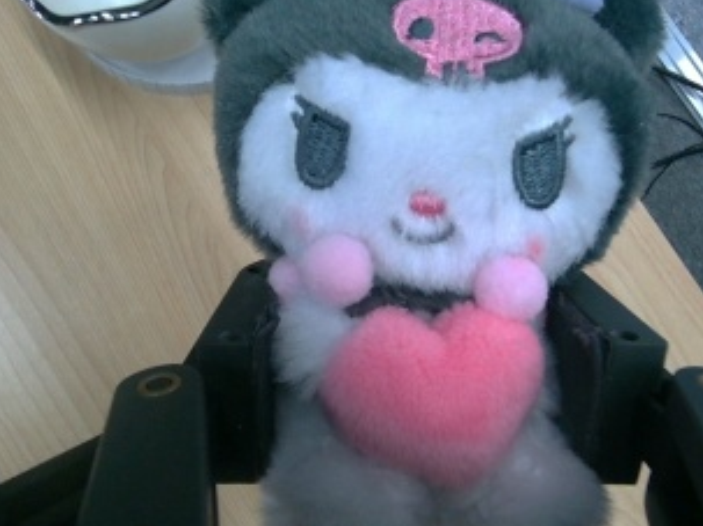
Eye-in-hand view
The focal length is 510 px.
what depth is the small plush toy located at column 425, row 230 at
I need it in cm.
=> 7.3 cm, roughly.
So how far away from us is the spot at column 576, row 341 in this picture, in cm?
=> Looks like 7.9 cm.
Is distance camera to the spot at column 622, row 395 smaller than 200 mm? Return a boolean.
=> true
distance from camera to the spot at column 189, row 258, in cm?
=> Looks like 32.3 cm.
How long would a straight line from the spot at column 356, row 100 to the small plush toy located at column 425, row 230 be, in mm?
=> 21 mm or so.
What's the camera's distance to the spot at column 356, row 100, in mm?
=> It's 71 mm away.
